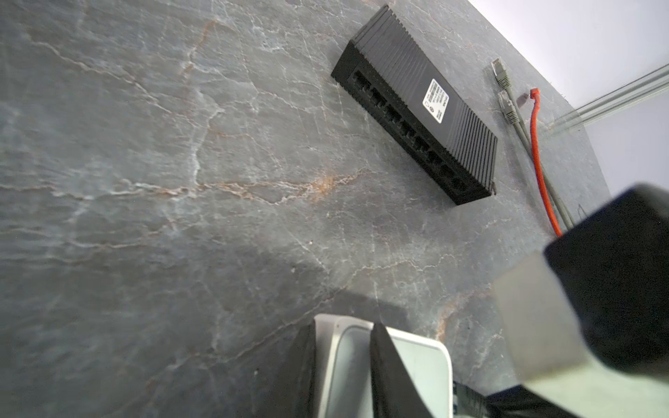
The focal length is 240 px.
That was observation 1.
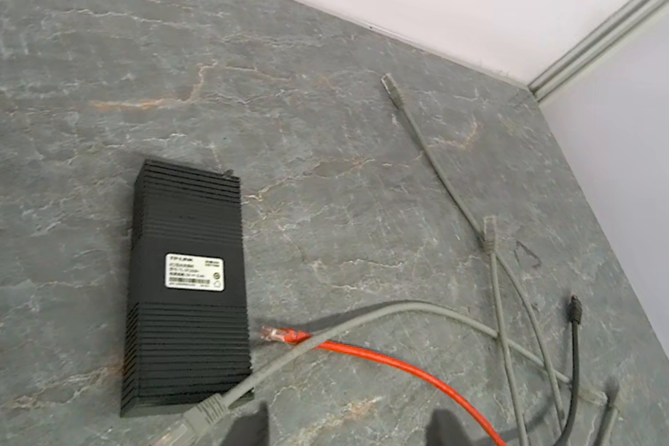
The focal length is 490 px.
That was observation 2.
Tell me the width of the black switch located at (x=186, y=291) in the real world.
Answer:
70 millimeters
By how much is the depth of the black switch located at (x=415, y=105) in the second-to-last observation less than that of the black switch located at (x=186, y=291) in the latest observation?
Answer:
133 millimeters
